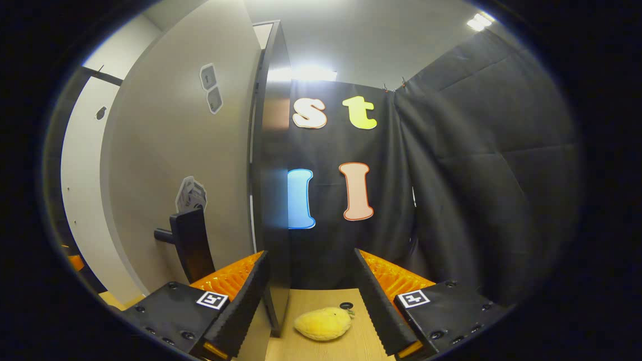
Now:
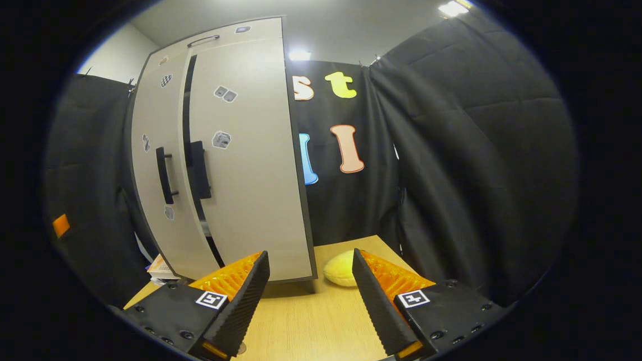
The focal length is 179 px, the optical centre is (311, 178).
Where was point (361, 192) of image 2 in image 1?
[365, 242]
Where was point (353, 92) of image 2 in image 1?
[373, 122]
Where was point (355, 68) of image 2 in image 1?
[379, 92]
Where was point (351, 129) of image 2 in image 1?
[364, 168]
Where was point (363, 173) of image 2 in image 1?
[370, 221]
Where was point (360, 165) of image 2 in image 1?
[368, 212]
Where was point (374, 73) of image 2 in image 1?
[400, 99]
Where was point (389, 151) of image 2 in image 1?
[406, 197]
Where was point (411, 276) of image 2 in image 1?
on the gripper
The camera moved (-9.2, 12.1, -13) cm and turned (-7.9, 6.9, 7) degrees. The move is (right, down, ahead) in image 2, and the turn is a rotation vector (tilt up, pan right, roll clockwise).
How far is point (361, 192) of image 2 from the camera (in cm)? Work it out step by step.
In image 1: (365, 242)
Lens distortion: too large to triangulate
Depth ≈ 102.8 cm
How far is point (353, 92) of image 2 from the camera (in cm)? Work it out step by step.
In image 1: (373, 122)
Lens distortion: too large to triangulate
Depth ≈ 106.8 cm
